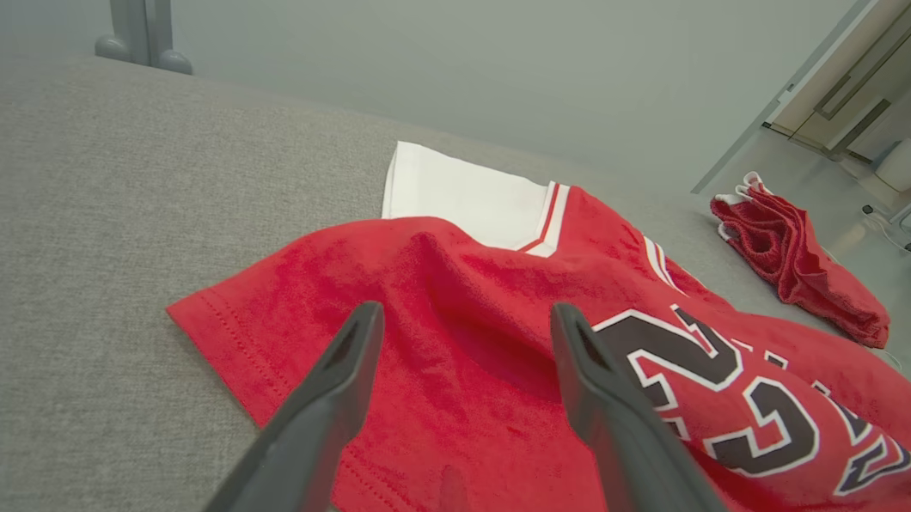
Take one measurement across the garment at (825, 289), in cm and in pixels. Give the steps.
Real span ≈ 19.9 cm
Opposite edges: (734, 194), (880, 347)
Span in the image = √((880 - 734)² + (347 - 194)²) = 211 px
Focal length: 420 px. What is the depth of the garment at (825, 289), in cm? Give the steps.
Distance from the camera = focal length · real span / span in the image = 420 · 19.9 / 211 = 39.6 cm
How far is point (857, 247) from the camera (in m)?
2.003
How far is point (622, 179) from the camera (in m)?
0.468
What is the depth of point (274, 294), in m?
0.174
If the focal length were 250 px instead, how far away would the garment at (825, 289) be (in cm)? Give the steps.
Distance from the camera = focal length · real span / span in the image = 250 · 19.9 / 211 = 23.6 cm
